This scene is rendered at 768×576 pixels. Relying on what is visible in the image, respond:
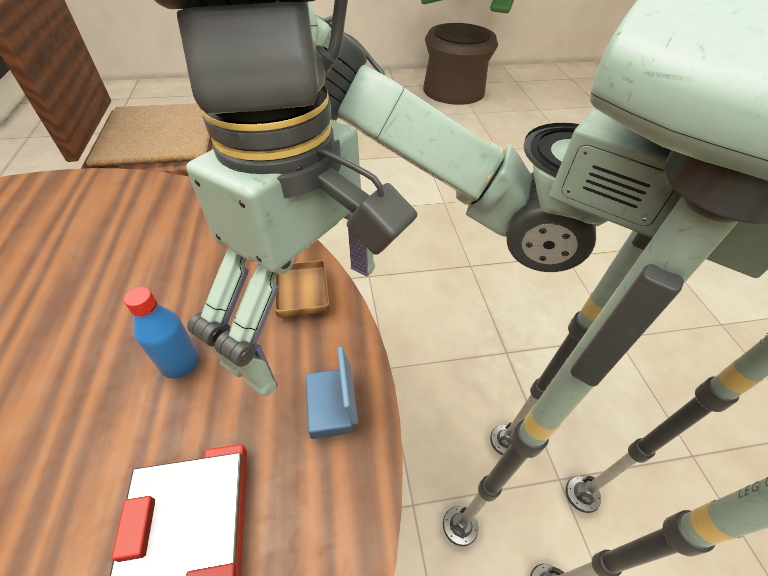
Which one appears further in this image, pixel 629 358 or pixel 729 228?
pixel 629 358

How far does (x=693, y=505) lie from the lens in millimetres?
1225

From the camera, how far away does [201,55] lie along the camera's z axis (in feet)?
0.561

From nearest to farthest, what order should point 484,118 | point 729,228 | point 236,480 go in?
point 729,228, point 236,480, point 484,118

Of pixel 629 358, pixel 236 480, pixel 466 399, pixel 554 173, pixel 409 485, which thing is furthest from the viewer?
pixel 629 358

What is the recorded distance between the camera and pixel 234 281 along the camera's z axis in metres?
0.254

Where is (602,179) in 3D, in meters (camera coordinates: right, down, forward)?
(0.211, -0.105, 0.404)

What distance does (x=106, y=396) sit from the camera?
2.004 feet

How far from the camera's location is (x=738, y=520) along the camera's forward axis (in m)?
0.502

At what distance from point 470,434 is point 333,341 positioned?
845mm

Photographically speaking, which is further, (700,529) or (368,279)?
(368,279)

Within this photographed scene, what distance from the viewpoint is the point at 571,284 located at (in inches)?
70.36

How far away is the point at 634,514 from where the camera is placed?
1.205m

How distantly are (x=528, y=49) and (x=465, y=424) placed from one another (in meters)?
3.093

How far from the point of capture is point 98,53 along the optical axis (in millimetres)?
2809

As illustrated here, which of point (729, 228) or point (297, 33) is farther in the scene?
point (729, 228)

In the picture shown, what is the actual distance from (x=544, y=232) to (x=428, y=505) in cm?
97.2

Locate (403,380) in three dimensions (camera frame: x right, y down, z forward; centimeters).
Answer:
(6.8, 32.4, 146.6)

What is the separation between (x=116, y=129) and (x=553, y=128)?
163.2 cm

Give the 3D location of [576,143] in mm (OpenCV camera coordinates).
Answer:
(184, -138, 400)

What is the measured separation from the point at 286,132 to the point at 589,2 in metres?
3.843

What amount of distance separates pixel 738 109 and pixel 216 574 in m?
0.590

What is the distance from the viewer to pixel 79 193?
0.919 meters
